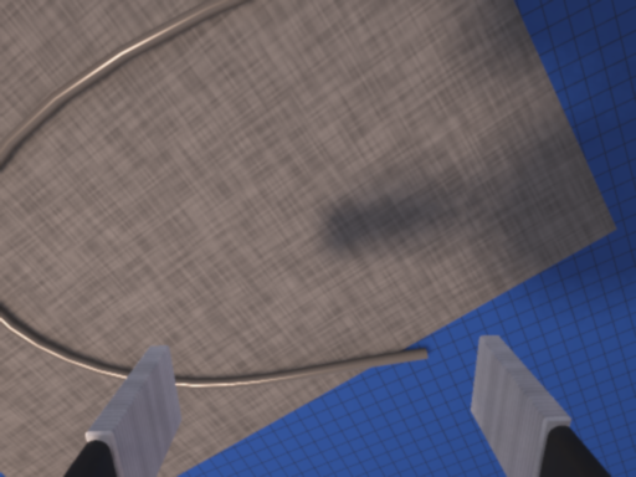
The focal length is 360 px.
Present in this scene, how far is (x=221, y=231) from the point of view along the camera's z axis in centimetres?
20.9

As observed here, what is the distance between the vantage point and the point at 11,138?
0.19 metres

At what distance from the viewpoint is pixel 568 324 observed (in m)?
0.23

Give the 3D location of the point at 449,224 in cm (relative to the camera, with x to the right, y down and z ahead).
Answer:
(7.5, -0.8, 20.8)

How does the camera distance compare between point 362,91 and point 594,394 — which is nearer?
point 362,91

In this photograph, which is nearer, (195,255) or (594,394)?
(195,255)

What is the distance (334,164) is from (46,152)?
15.5cm

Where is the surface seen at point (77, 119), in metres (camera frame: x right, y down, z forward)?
(-0.126, -0.062, 0.191)

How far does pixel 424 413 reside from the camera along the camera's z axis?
246 mm

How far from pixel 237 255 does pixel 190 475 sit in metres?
0.17

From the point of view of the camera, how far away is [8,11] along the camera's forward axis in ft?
0.58

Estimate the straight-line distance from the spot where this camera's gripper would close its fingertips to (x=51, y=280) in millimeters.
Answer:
199

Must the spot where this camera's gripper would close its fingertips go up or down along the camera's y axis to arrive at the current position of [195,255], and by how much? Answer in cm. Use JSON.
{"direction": "up", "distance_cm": 2.9}

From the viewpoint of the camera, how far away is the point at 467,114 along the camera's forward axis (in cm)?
19.1

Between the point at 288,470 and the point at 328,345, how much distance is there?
0.10m

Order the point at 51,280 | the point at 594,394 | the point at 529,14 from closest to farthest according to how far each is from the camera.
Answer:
the point at 529,14
the point at 51,280
the point at 594,394

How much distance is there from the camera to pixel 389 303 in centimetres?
22.2

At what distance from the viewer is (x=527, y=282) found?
21.9 centimetres

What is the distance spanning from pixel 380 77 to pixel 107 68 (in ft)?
0.44

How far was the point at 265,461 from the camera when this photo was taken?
0.26 meters

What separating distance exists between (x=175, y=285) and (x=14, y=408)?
147 mm

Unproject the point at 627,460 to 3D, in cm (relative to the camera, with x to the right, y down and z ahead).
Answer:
(21.9, 15.7, 25.8)

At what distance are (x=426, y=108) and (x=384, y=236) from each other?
0.07 m

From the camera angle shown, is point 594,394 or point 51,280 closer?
point 51,280

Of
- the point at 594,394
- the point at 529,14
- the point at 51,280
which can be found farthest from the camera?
the point at 594,394

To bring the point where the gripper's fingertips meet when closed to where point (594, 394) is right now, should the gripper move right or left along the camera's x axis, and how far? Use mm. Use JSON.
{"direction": "right", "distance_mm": 181}

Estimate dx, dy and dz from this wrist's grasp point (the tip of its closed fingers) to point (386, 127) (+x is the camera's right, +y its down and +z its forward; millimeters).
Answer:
(34, -97, 92)
